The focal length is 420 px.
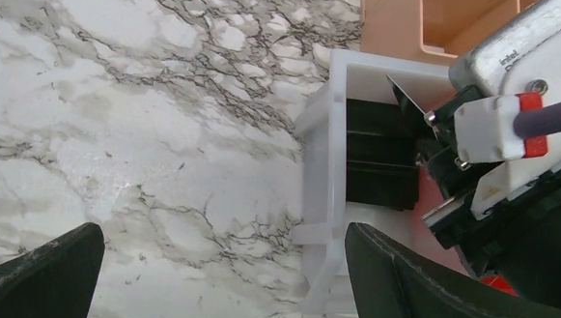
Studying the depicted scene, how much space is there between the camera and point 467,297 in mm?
83

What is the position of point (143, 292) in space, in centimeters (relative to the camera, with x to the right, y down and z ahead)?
(-10.1, 9.8, 29.5)

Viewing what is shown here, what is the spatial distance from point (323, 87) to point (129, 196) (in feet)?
0.55

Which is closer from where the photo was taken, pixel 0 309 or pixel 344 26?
pixel 0 309

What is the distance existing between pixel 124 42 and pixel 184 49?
48 mm

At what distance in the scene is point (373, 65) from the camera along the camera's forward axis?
295 millimetres

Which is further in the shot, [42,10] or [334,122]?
[42,10]

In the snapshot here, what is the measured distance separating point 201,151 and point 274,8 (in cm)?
14.4

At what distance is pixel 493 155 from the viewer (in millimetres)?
134

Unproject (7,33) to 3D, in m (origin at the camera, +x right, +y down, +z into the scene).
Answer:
(-0.206, -0.095, 0.302)

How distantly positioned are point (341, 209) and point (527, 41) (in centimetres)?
15.4

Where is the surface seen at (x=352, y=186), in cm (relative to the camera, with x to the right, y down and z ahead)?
(5.7, 2.2, 34.0)

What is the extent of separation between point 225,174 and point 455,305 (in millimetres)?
263

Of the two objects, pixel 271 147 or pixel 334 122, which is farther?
pixel 271 147

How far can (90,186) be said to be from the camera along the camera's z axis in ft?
0.98

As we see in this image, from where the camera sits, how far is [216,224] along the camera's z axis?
0.32m

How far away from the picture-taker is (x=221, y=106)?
340mm

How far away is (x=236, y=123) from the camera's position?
0.34m

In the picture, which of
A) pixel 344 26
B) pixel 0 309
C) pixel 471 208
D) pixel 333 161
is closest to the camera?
pixel 0 309

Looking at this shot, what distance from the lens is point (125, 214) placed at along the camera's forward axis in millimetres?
302

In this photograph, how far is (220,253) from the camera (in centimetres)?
31.7

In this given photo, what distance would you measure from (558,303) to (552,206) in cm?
3.9

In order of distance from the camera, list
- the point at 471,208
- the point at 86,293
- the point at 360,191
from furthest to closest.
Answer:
the point at 360,191 > the point at 471,208 > the point at 86,293
